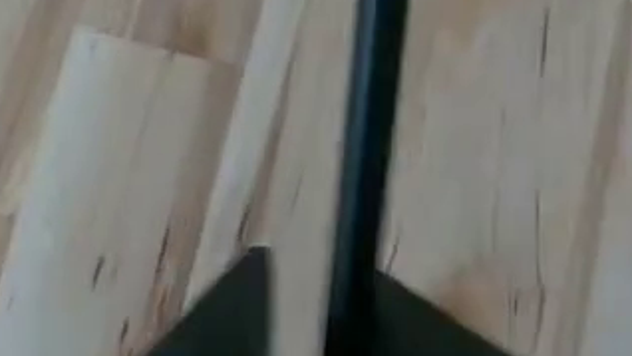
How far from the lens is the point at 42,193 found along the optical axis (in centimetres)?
14.9

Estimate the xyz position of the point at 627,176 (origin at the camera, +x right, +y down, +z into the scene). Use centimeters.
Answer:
(7.6, -0.1, 16.5)

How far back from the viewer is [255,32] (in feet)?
0.522

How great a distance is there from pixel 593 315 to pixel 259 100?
9.5 cm

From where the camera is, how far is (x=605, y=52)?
16.8 cm

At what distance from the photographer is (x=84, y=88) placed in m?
0.153

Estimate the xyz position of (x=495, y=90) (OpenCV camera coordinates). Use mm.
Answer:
(44, -22, 164)

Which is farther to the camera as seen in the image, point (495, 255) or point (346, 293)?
point (495, 255)

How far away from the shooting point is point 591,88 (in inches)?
6.56

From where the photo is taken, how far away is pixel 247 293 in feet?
0.278

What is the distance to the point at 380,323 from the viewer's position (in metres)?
0.080

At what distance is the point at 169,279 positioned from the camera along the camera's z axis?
151mm

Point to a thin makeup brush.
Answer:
(368, 66)

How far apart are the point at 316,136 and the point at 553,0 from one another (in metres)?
0.070

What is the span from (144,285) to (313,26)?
75 millimetres

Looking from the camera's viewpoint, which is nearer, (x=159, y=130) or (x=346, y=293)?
(x=346, y=293)

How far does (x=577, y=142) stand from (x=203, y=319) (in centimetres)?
12.0
